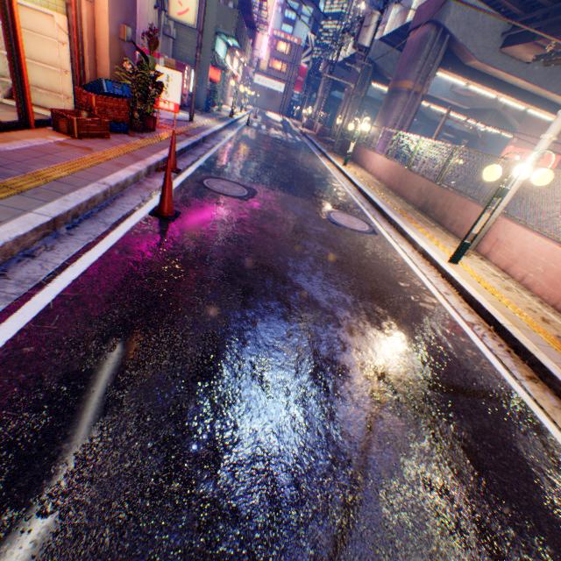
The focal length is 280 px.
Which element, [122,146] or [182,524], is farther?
[122,146]

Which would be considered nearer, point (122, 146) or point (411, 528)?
point (411, 528)

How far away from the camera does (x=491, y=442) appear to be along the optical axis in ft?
8.47

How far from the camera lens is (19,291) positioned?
2.46 m

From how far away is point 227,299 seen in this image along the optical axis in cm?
321

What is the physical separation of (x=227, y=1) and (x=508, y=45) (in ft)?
57.4

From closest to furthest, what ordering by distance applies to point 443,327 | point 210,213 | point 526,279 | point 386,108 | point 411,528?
point 411,528, point 443,327, point 210,213, point 526,279, point 386,108

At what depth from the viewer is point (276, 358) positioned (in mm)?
2676

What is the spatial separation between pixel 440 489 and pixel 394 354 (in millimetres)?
1366

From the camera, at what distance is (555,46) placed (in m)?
13.7

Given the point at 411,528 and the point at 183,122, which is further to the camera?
the point at 183,122

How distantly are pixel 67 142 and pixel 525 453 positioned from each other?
826cm

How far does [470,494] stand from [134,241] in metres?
4.24

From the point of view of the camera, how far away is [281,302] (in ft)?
11.3

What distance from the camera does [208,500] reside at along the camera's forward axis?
1.63 m

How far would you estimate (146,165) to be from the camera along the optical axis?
5719 millimetres

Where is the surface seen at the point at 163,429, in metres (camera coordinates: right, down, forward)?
(-0.78, 0.99, 1.88)

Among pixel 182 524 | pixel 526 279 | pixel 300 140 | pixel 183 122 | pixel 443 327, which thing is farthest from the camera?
pixel 300 140

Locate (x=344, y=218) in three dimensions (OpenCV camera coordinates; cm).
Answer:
(171, -164, 744)

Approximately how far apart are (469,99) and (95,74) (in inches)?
1413

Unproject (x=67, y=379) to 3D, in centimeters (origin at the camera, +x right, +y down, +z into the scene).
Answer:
(-149, 70, 196)

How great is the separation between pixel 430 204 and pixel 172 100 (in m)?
9.49

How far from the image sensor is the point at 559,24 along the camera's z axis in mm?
12828
